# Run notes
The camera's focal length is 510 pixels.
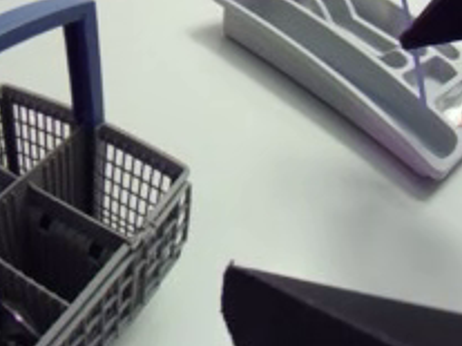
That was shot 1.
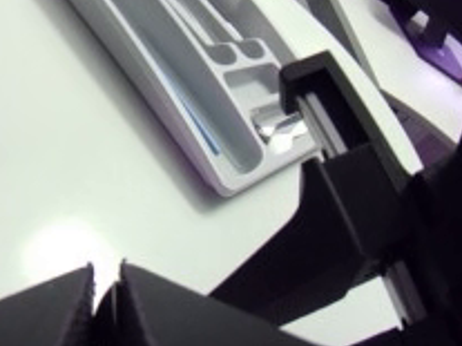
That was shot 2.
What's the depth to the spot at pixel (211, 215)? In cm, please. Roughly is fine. 48 cm
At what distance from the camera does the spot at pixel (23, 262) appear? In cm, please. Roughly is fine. 34 cm
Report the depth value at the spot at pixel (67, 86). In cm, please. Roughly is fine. 46 cm
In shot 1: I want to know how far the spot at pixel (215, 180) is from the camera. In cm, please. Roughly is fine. 46 cm
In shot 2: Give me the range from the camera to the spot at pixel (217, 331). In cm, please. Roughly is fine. 6 cm
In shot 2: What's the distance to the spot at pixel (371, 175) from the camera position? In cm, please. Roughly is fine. 13 cm
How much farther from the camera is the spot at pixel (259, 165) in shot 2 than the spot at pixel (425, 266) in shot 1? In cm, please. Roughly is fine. 8 cm
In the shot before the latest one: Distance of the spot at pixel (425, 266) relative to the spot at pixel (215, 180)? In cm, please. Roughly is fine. 21 cm
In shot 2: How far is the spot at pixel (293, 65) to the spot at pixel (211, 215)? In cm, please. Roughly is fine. 33 cm
